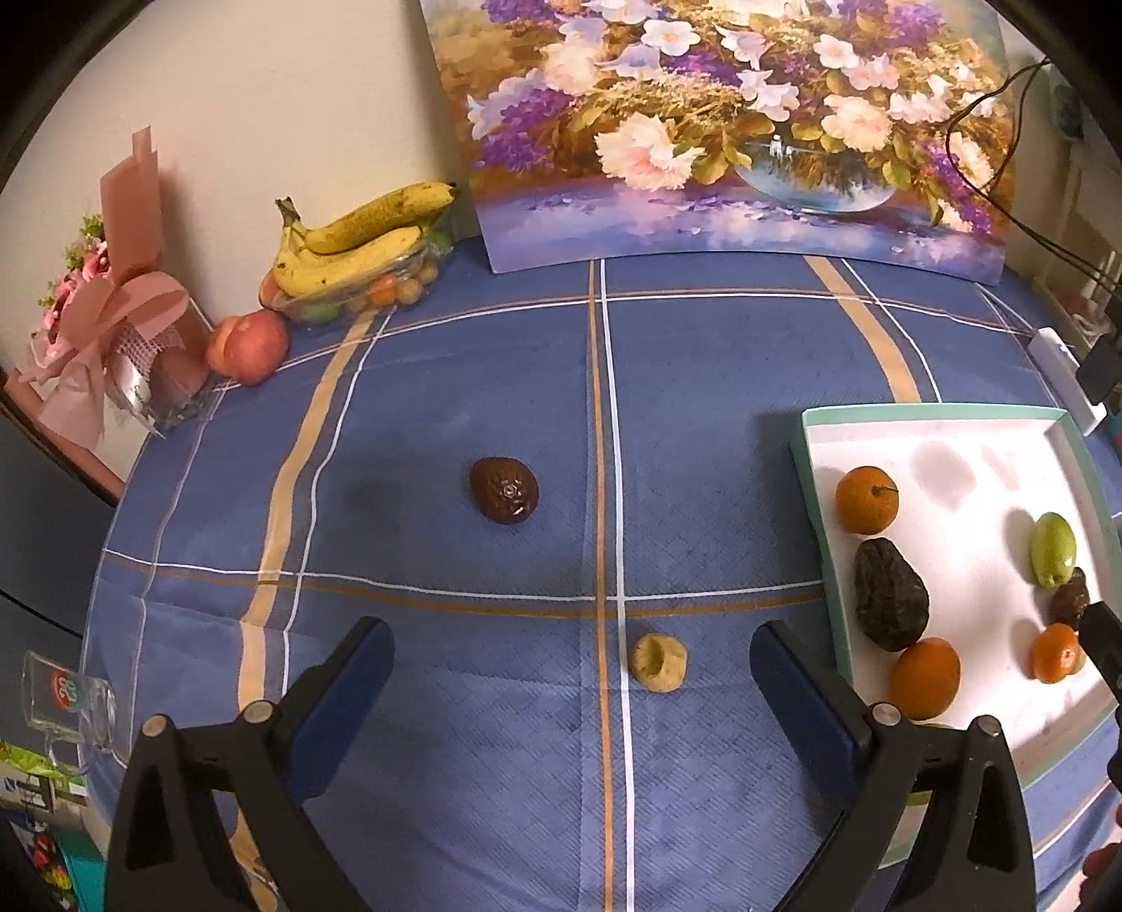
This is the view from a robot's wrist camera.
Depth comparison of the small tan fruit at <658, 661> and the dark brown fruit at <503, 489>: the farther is the dark brown fruit.
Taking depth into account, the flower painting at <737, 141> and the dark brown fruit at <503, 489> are 13 inches apart.
